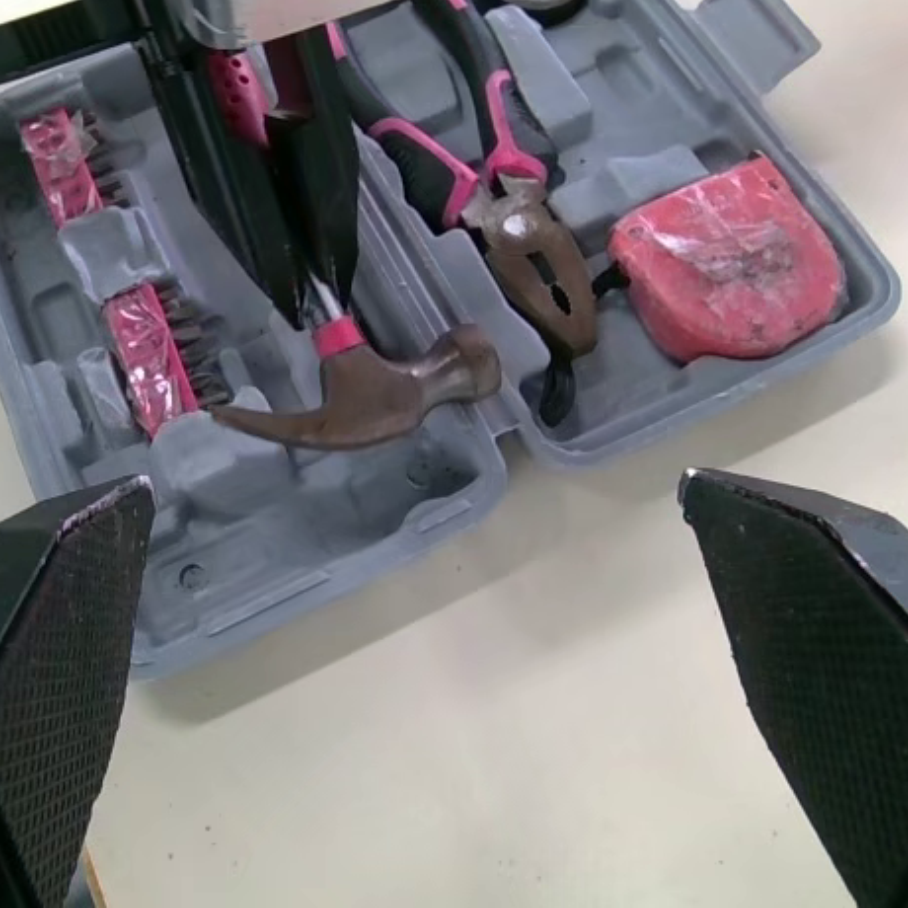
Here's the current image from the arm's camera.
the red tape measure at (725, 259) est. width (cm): 5.8
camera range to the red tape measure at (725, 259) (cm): 22.2
